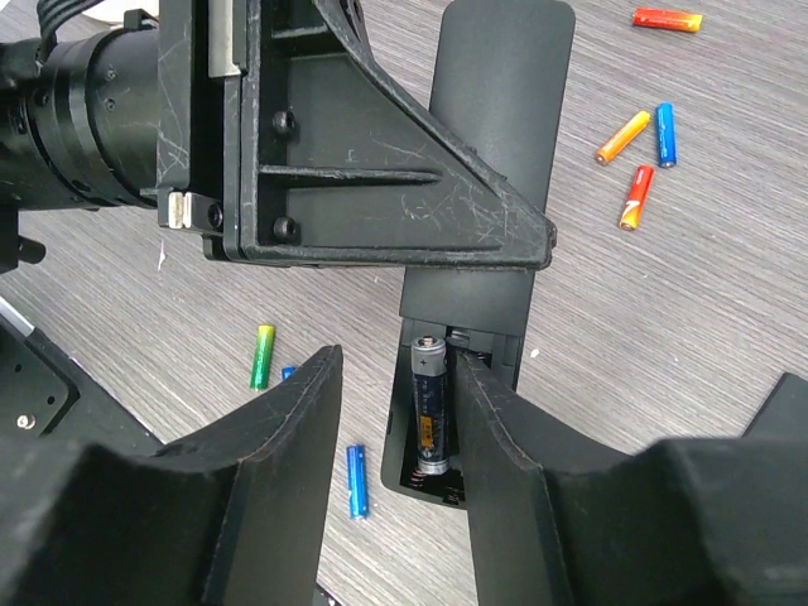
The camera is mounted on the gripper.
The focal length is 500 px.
the small green cylinder battery at 261,360 distance from fingertips = 20 cm
the red battery at 629,221 lateral side vs the fingertips = right
the red battery at 629,221 forward separation from the gripper tips along the gripper's pointing direction = 15 cm
